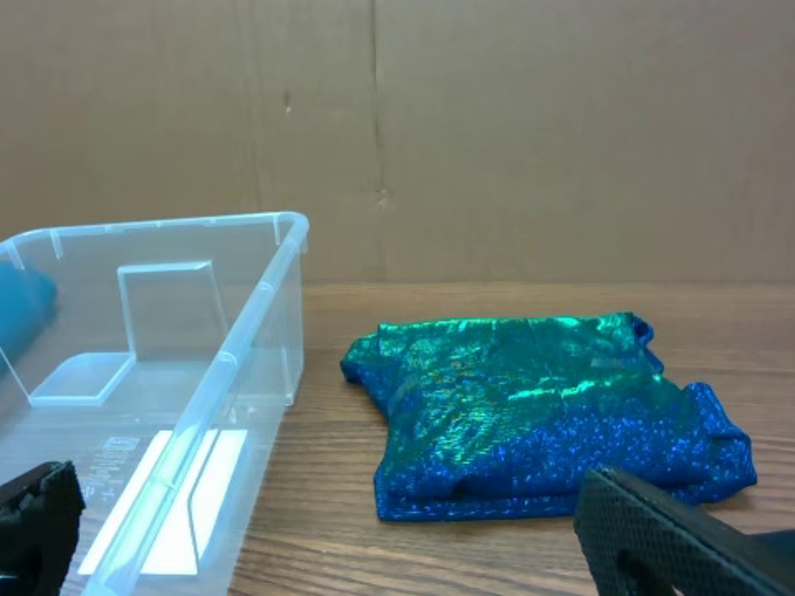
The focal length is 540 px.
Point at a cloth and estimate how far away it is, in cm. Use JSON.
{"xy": [522, 399], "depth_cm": 33.1}
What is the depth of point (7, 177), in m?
0.718
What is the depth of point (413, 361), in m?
0.406
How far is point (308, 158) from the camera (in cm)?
61.4
